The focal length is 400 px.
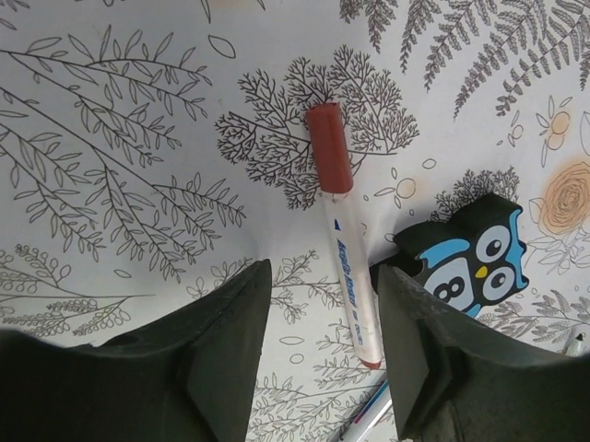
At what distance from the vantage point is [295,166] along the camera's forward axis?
145 mm

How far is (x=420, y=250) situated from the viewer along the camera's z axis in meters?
0.155

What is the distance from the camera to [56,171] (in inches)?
4.94

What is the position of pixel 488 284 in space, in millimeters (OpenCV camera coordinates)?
(87, 29, 171)

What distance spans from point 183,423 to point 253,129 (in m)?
0.095

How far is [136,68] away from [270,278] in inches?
3.33

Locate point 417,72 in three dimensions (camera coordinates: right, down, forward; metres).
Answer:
(0.045, -0.055, 0.143)

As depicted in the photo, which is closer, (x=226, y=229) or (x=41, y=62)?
(x=41, y=62)

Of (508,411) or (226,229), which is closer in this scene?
(508,411)

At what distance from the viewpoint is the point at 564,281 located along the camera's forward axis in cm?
21.4

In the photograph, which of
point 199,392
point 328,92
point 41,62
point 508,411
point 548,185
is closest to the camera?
point 508,411

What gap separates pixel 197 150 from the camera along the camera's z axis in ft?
0.439

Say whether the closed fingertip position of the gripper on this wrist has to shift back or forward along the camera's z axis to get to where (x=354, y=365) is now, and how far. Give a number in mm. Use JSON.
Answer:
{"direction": "forward", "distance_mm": 44}

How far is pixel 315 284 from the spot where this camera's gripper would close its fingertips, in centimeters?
2.0

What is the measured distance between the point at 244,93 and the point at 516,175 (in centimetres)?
12.8

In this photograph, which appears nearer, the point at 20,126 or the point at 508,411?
the point at 508,411

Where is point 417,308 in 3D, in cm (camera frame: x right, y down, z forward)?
(3.0, 2.1, 9.4)

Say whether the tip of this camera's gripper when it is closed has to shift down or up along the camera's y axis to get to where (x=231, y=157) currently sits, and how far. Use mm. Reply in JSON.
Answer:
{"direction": "up", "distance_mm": 42}

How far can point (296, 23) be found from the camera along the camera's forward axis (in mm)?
126

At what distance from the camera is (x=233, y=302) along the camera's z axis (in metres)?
0.102

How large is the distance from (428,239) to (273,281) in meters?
0.065

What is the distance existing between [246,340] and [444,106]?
4.47 inches

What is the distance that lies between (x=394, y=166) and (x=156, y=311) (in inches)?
4.21

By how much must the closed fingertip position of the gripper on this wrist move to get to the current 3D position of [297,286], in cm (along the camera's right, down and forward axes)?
(-0.9, 0.7, 1.6)

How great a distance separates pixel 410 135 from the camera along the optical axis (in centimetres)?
15.2

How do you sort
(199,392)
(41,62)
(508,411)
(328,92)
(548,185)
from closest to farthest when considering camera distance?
1. (508,411)
2. (199,392)
3. (41,62)
4. (328,92)
5. (548,185)

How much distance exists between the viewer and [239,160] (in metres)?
0.139
